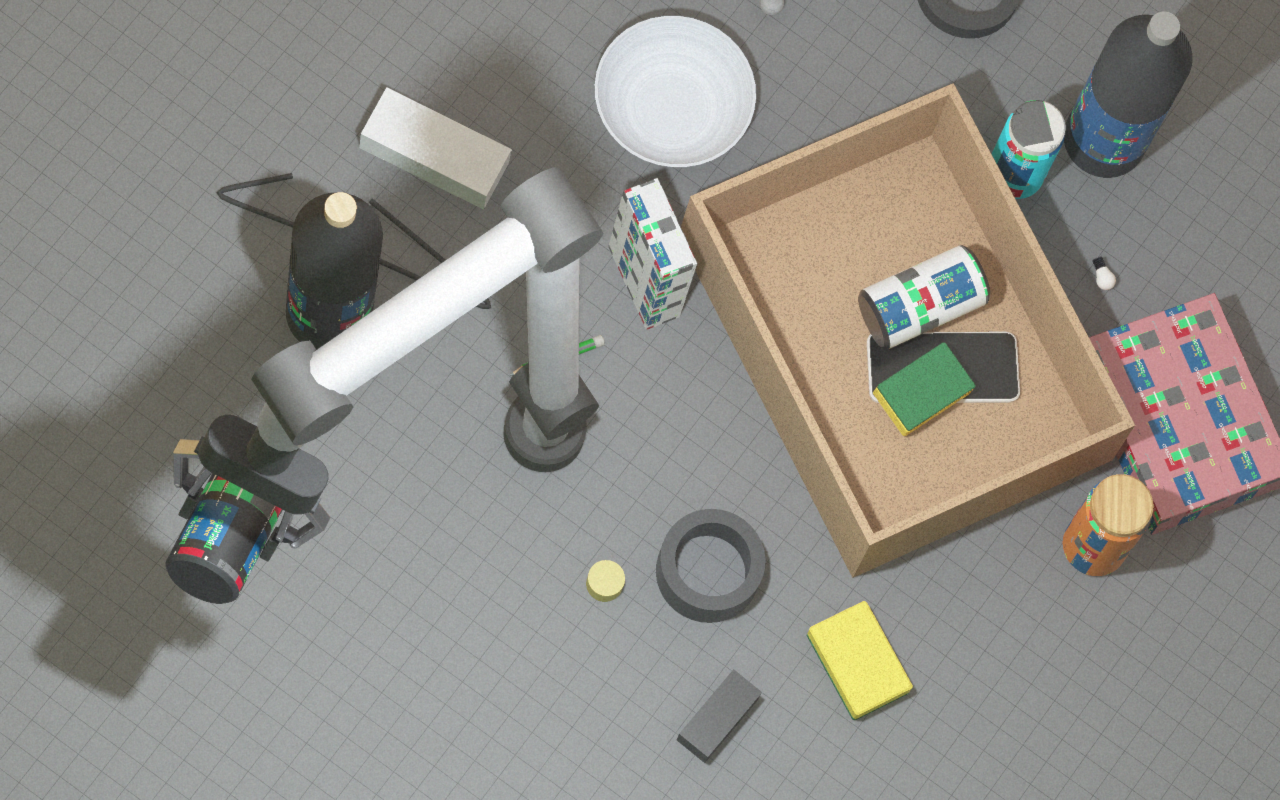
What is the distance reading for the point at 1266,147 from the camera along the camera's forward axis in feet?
16.369

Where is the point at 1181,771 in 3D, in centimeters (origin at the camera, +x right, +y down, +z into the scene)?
(54.2, 37.2, 477.4)

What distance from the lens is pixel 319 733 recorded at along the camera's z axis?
4.700 metres

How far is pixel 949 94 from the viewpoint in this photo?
15.890 feet

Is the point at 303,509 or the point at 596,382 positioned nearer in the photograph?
the point at 303,509

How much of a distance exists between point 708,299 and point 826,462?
0.260 meters

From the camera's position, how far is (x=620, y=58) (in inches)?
193.65

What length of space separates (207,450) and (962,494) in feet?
2.761

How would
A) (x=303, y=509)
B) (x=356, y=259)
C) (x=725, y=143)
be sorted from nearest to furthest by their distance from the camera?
(x=303, y=509) < (x=356, y=259) < (x=725, y=143)

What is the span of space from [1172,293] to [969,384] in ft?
0.834

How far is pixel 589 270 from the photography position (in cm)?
487.5

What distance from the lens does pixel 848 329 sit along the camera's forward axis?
4.879 metres

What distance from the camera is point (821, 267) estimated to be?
4.897 m

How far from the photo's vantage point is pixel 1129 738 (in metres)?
4.779

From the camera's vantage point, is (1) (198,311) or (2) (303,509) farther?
(1) (198,311)

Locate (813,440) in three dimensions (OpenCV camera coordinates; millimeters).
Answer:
(172, 40, 4724)

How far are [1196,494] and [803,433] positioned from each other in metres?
0.407
